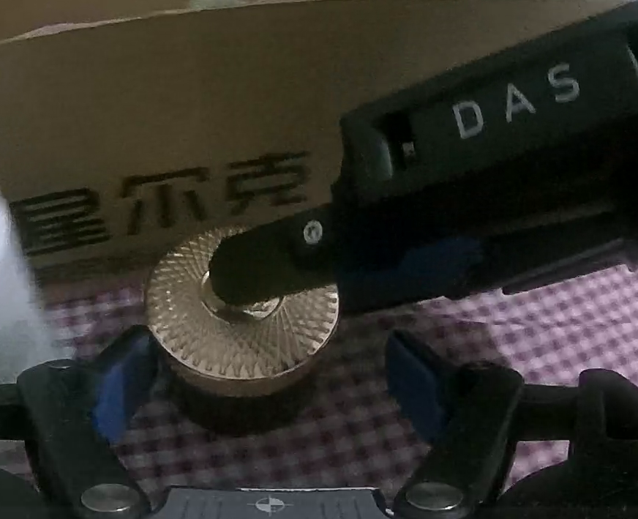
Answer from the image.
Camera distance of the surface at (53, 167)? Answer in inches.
5.9 inches
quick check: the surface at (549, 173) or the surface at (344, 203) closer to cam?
the surface at (549, 173)
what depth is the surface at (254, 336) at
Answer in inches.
5.6 inches
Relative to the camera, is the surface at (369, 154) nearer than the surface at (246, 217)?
yes
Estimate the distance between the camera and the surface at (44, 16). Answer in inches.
11.5 inches
